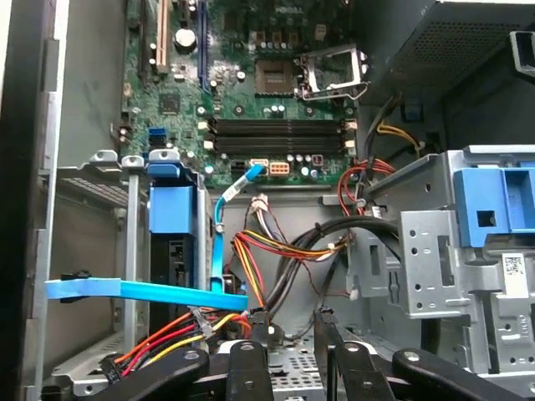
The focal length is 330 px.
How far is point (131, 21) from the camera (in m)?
0.352
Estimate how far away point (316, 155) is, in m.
0.342
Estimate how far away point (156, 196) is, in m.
0.189
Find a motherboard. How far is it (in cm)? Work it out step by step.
Location: (236, 83)
Edge pixels: (123, 93), (359, 93)
Size in pixels = 359 - 123 = 236 px
Actual size ≈ 24.7 cm
Distance = focal length · actual size / size in pixels = 330 · 24.7 / 236 = 34.5 cm
